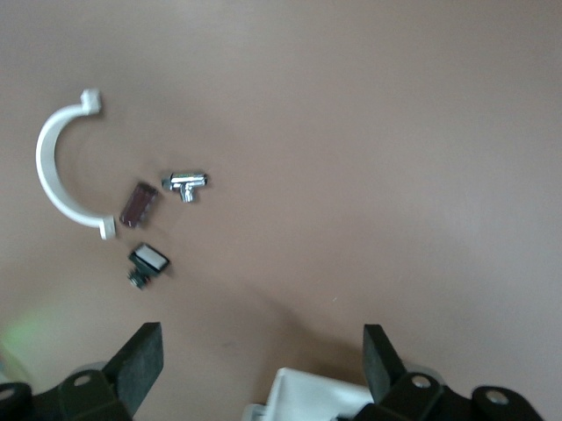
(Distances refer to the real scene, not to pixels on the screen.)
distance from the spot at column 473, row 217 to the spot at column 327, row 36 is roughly 296 mm
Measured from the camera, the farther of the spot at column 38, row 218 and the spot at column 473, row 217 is the spot at column 38, row 218.
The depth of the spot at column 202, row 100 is 443 mm.
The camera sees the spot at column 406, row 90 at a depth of 415 mm.
